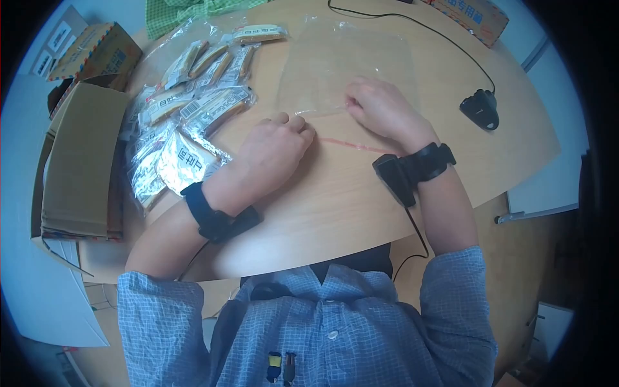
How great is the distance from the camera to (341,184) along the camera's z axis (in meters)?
0.261

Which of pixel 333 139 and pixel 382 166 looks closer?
pixel 382 166

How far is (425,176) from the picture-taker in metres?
0.191

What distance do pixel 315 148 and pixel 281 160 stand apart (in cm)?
9.0

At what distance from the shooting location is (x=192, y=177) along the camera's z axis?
0.271 m

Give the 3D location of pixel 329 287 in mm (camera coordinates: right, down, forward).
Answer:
(64, 147, 309)

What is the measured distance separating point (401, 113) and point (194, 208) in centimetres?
24.9

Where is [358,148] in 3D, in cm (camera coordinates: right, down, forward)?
(9.6, -7.4, 26.6)

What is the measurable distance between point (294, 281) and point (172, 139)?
1.032ft

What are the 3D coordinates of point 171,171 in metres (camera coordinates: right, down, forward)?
(-0.191, -0.045, 0.270)

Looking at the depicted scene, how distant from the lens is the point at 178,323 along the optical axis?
0.146m

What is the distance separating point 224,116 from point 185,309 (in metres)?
0.279

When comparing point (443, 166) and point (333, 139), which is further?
point (333, 139)

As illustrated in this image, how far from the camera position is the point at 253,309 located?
0.221 metres

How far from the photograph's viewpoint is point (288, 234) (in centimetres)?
26.2

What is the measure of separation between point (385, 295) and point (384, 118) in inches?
12.35

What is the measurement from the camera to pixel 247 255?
0.265m

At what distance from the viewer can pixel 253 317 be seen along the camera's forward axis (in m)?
0.204

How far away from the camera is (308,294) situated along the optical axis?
0.304 meters

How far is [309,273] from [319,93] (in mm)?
311
